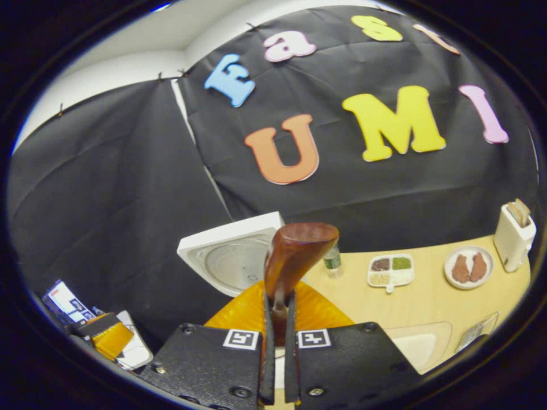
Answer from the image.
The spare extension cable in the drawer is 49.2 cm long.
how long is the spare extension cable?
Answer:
49.2 cm
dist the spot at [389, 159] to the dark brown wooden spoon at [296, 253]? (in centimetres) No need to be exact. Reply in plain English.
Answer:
They're about 70 centimeters apart.
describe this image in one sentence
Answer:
A fisheye view of a black gripper holding a dark brown wooden-looking utensil near a light wood table with food and a toaster, in front of black curtains with colourful letters spelling Fast UMI.
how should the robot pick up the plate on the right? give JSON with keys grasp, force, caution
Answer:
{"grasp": "pinch the rim from the side nearest the gripper", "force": "gentle but firm", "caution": "keep it level so the two brown food pieces don't slide off, and stay clear of the toaster beside it"}
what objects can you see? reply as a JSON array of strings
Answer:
["black gripper fingers with square markers", "dark brown wooden-looking utensil", "light wood table", "white toaster with bread", "plate with two brown pieces of food", "white divided dish with food", "small clear bottle", "white box-like item with a round recess", "black curtains", "colourful letters"]
